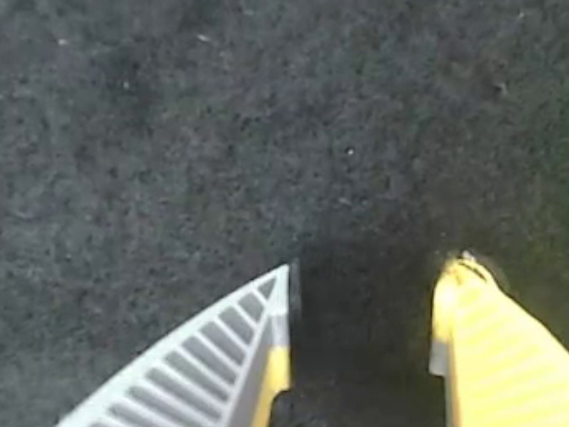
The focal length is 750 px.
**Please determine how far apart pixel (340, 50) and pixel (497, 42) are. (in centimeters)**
Around 2.8 cm.

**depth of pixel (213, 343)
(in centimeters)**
Around 11.3 cm.

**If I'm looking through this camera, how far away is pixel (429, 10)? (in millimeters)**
Around 128 mm.

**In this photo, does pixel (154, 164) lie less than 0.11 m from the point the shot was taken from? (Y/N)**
N.

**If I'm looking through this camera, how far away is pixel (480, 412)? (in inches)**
Around 3.6 in.

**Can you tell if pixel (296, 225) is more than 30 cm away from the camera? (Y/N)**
N.

